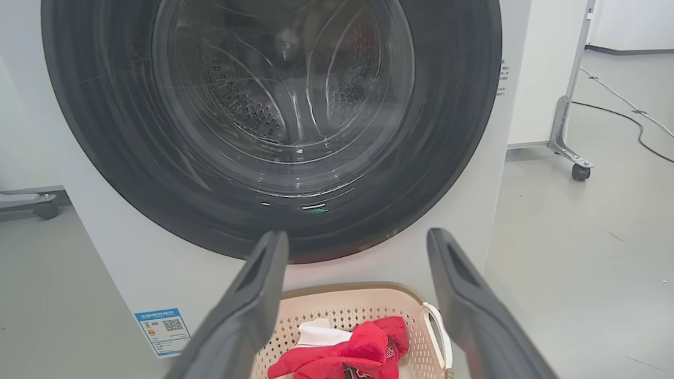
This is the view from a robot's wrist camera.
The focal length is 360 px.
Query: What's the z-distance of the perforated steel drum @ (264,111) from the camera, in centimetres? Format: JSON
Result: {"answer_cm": 47.5}
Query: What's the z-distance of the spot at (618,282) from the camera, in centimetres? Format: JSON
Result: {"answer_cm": 70.1}
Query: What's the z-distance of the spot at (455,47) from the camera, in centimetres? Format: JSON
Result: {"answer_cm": 38.6}
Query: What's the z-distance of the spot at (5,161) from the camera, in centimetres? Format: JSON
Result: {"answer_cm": 98.9}
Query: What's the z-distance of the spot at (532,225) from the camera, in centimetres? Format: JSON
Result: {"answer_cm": 89.3}
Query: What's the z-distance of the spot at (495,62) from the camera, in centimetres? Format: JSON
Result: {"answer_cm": 38.2}
